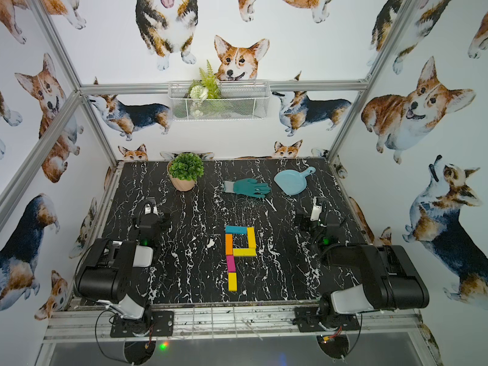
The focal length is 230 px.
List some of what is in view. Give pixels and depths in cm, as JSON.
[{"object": "small yellow block", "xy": [232, 276], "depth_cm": 84.1}, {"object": "orange long block", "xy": [229, 237], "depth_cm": 95.0}, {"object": "magenta block", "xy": [231, 261], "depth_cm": 87.6}, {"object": "teal rubber glove", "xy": [255, 188], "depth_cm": 110.3}, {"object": "green potted plant", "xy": [183, 172], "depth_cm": 97.5}]
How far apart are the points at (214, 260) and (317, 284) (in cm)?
38.7
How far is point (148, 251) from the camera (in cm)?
67.9
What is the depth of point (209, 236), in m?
0.956
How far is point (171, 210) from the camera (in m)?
1.039
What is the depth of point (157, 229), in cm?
75.8
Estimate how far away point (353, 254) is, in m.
0.571
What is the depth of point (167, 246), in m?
0.930
